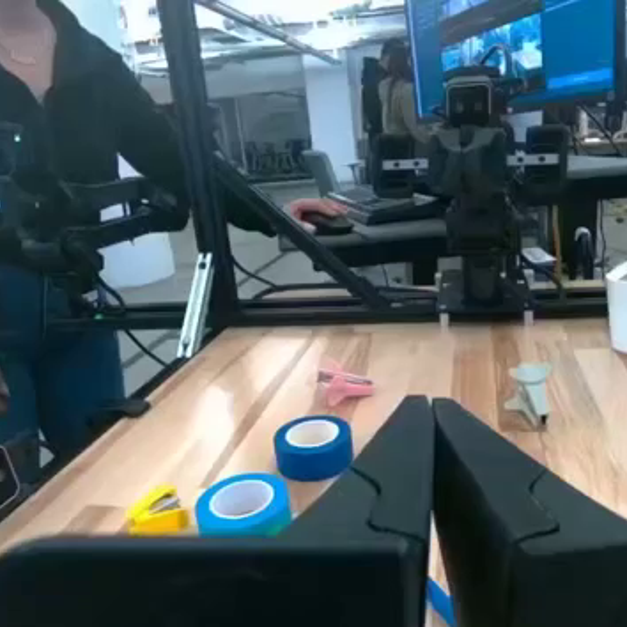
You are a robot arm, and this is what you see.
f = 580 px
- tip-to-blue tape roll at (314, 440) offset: 6.2 cm to the left, 19.8 cm down, 30.8 cm forward
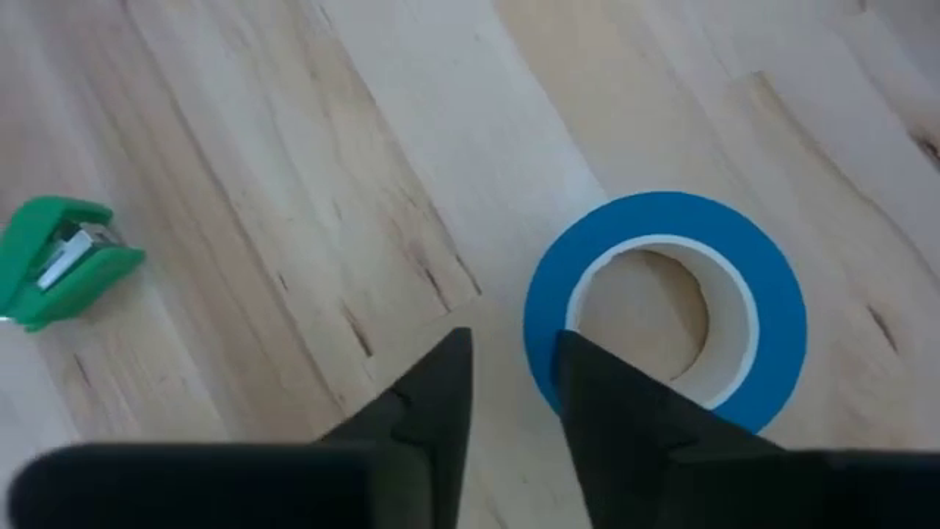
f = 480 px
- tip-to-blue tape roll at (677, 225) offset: 3.7 cm to the right, 2.6 cm up, 1.2 cm forward
